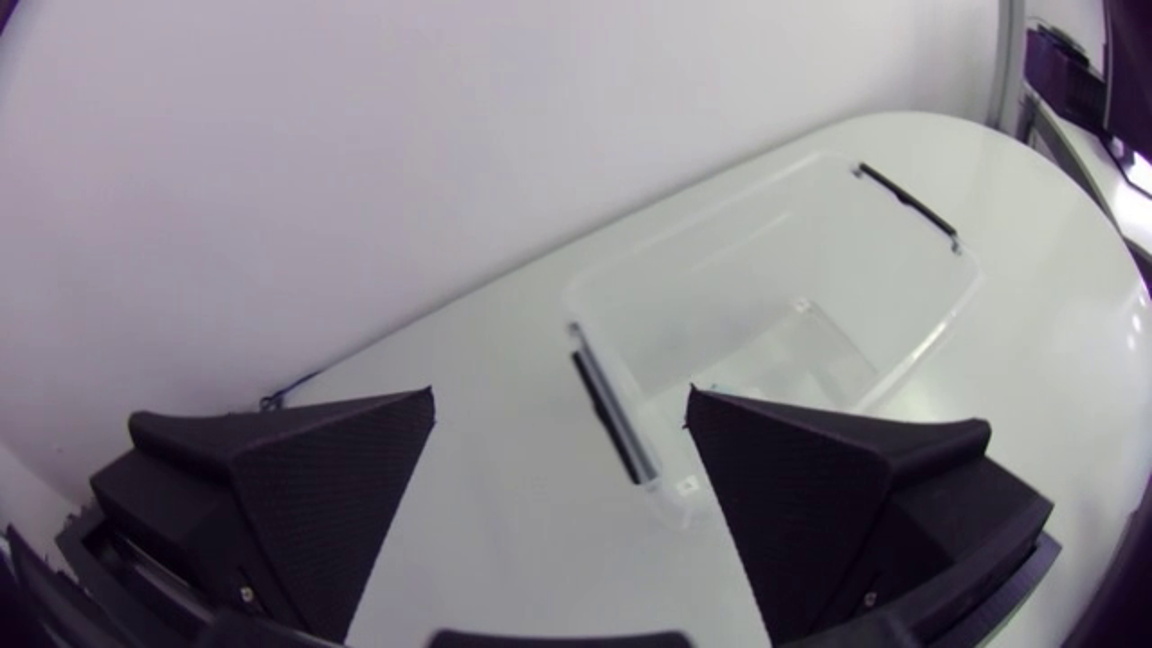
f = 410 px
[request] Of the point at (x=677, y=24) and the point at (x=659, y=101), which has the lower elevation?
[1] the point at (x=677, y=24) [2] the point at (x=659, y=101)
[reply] 2
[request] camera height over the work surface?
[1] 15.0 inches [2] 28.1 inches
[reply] 1
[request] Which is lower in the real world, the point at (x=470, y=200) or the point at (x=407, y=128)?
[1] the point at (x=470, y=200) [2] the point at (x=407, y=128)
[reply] 1
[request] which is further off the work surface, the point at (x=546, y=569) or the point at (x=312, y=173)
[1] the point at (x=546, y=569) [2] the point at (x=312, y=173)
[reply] 2
